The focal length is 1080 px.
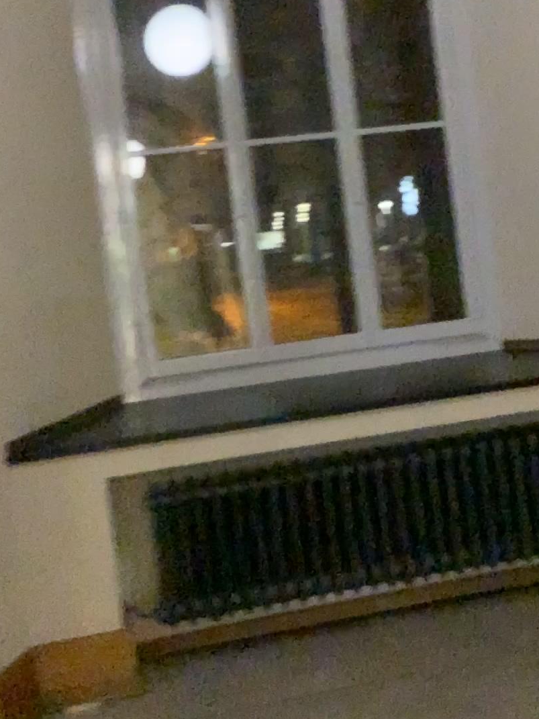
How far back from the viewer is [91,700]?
12.7ft

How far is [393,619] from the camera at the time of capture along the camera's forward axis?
4.30m

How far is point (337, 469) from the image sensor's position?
4.13 metres

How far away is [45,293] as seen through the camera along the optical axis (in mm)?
4299

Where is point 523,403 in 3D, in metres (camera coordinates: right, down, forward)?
(0.99, 0.17, 4.21)

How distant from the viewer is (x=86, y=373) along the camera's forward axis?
4.65 meters

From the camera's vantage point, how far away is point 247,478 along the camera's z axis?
407 cm

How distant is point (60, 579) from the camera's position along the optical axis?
3.91 m

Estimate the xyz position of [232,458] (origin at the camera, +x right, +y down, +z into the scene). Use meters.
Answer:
(-0.13, 0.36, 3.96)

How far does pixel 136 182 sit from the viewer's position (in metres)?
4.92

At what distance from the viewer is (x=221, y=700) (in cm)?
375

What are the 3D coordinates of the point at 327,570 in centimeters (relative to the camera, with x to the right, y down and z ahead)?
(22, 80, 420)
